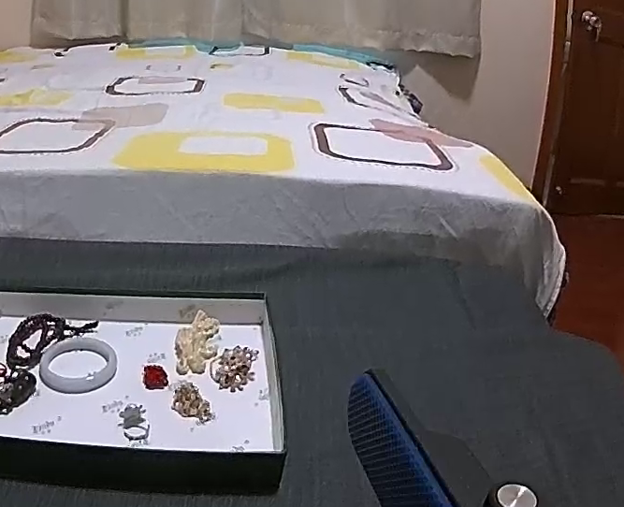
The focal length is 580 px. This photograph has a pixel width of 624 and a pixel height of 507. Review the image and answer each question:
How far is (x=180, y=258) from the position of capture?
2.293 feet

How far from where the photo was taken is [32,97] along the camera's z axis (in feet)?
3.830

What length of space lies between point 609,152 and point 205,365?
2391mm

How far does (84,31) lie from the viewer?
6.242 feet

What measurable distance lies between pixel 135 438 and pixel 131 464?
0.048m

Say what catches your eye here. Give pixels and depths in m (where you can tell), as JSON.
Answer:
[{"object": "shallow black tray", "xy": [70, 462], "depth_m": 0.354}, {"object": "pale bangle", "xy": [79, 366]}, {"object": "bed", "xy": [98, 149], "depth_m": 0.828}]

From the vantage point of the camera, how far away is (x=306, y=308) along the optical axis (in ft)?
2.038

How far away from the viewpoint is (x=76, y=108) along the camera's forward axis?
1.085 meters

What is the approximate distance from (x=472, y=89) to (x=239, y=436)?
2.044 m

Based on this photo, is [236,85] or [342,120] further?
[236,85]

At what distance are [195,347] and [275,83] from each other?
1057 mm

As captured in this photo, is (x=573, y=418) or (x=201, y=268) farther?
(x=201, y=268)

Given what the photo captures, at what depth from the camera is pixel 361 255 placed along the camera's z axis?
747mm

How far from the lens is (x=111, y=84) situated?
132.0 centimetres

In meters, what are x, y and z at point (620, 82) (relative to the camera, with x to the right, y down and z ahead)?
(1.395, -0.692, 2.168)

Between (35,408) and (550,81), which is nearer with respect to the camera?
(35,408)

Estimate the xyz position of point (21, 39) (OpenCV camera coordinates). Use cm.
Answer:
(-110.9, -85.9, 194.4)

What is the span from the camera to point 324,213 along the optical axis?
2.482 ft
